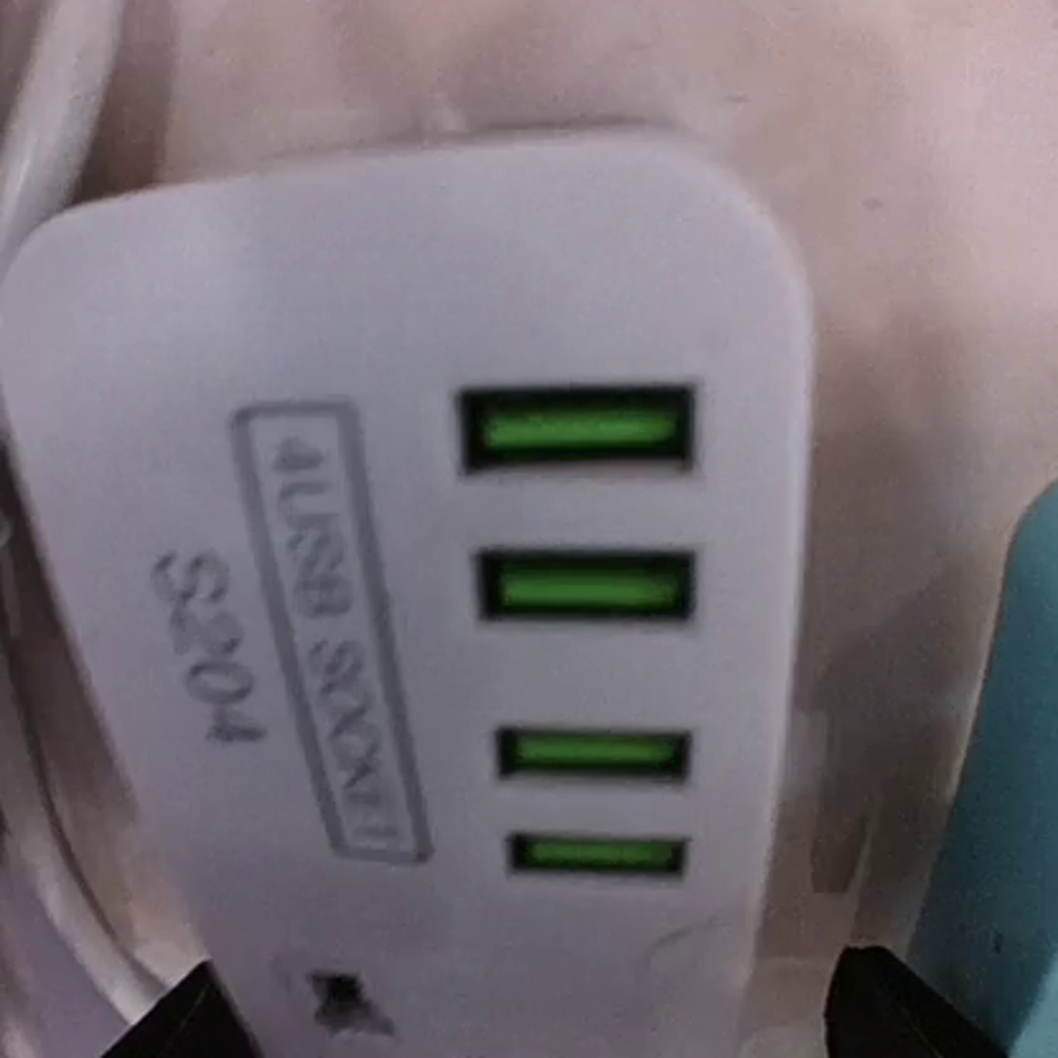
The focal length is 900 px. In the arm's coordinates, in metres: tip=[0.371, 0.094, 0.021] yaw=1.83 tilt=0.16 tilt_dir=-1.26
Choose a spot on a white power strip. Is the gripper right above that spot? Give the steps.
White power strip: pixel (413, 443)
Where the gripper would land: (542, 1003)
Gap right in the image ≈ -0.005 m
Gap up in the image ≈ 0.070 m
Image right, in the arm's axes = (cos(yaw), sin(yaw)) = (cos(1.83), sin(1.83)) = (-0.256, 0.967)
Image up, in the arm's axes = (-sin(yaw), cos(yaw)) = (-0.967, -0.256)
Move = gap right · image right + gap up · image up = -0.005 · (-0.256, 0.967) + 0.070 · (-0.967, -0.256) = (-0.066, -0.023) m
Target = tip + move = (0.371, 0.094) + (-0.066, -0.023) = (0.305, 0.071) m
Distance to move = √((-0.066)² + (-0.023)²) = 0.070 m
Lined up (within 0.02 m)? 0.070 ≥ 0.02, so no
